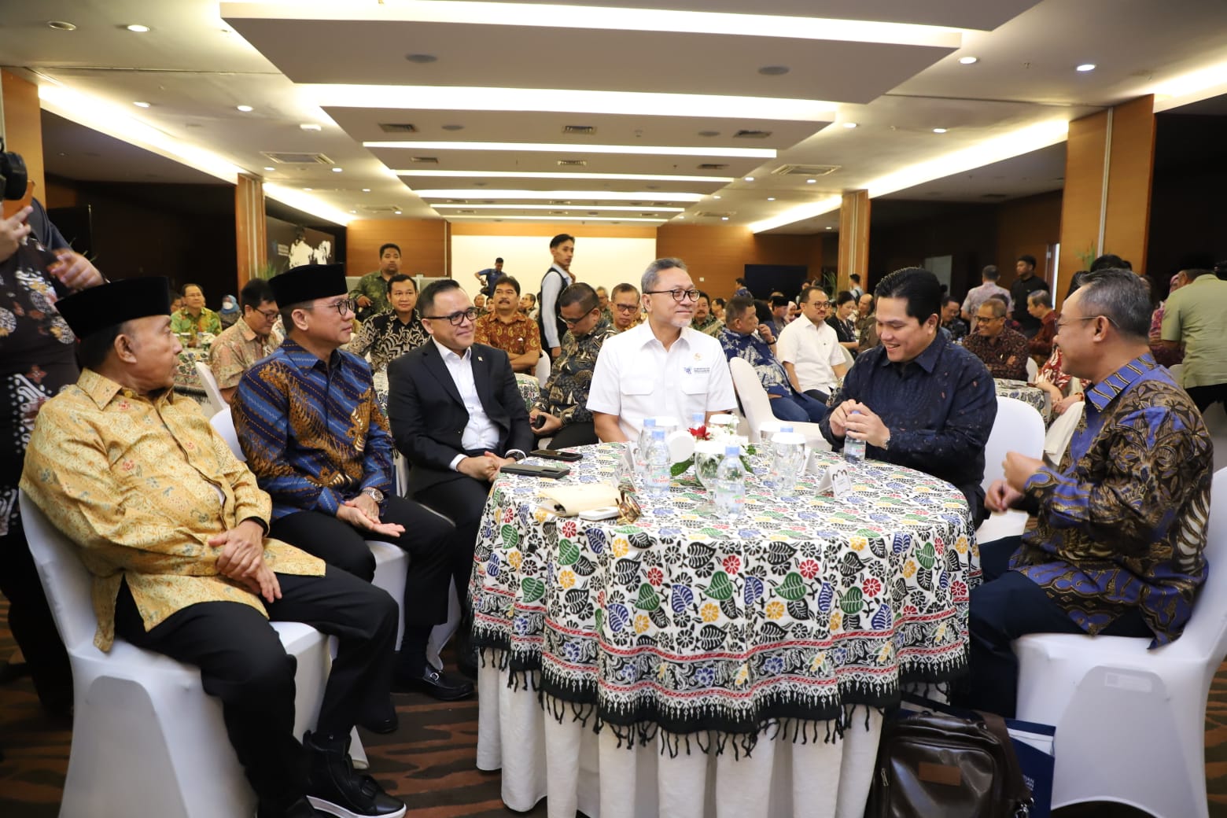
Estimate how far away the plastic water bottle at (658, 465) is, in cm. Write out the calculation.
Opposite edges: (657, 427), (657, 496)
True span parallel to the image plane: about 19.4 cm
Span in the image = 496 - 427 = 69 px
Focal length: about 800 px
Distance = focal length * true span / span in the image = 800 * 19.4 / 69 = 224.9 cm
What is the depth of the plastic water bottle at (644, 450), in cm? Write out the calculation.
Opposite edges: (651, 417), (638, 474)
True span parallel to the image plane: about 17.2 cm
Span in the image = sqrt((651 - 638)^2 + (474 - 417)^2) = 58 px
Distance = focal length * true span / span in the image = 800 * 17.2 / 58 = 237.2 cm
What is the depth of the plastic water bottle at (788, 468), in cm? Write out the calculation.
Opposite edges: (789, 432), (788, 496)
True span parallel to the image plane: about 17.5 cm
Span in the image = sqrt((789 - 788)^2 + (496 - 432)^2) = 64 px
Distance = focal length * true span / span in the image = 800 * 17.5 / 64 = 218.8 cm
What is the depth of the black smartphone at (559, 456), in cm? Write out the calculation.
Opposite edges: (531, 452), (583, 458)
True span parallel to the image plane: about 17.8 cm
Span in the image = sqrt((583 - 531)^2 + (458 - 452)^2) = 52 px
Distance = focal length * true span / span in the image = 800 * 17.8 / 52 = 273.8 cm
